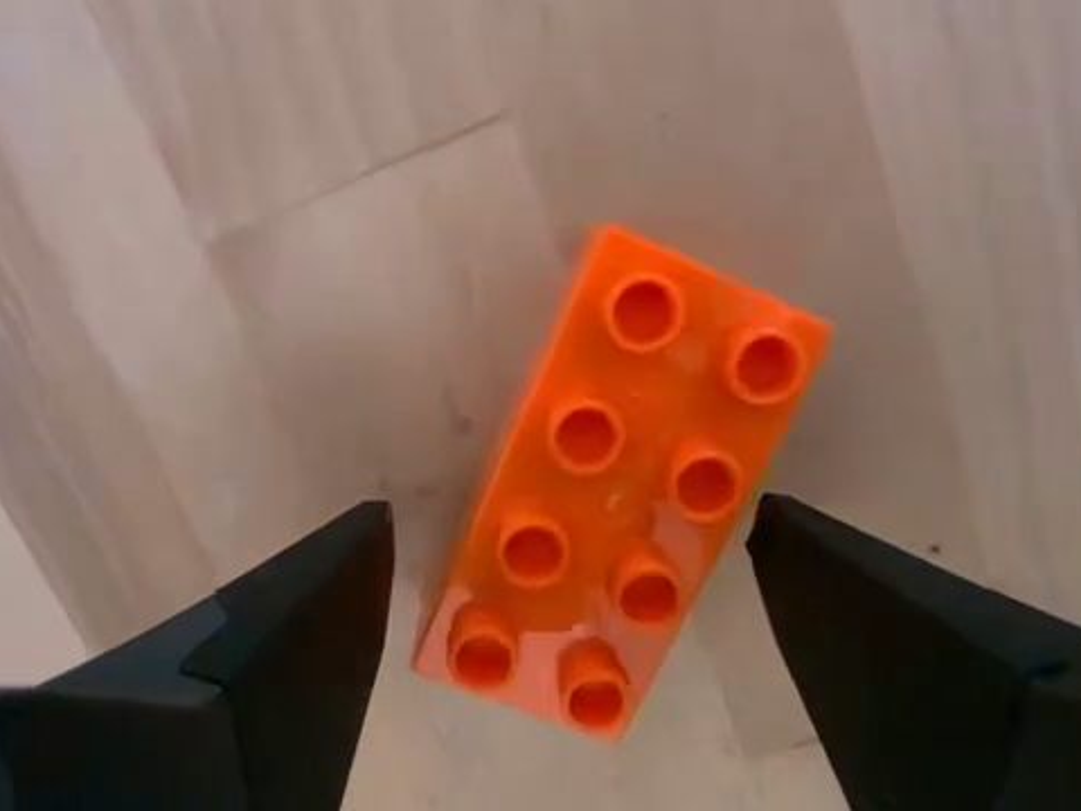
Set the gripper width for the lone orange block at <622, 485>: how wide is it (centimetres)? approximately 3.3 cm
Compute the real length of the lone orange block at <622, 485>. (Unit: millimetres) approximately 63 mm
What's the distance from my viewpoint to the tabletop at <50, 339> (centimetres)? approximately 10.6 cm
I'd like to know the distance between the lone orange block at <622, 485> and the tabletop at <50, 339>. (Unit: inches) approximately 3.4 in
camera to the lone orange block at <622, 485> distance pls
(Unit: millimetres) approximately 93 mm
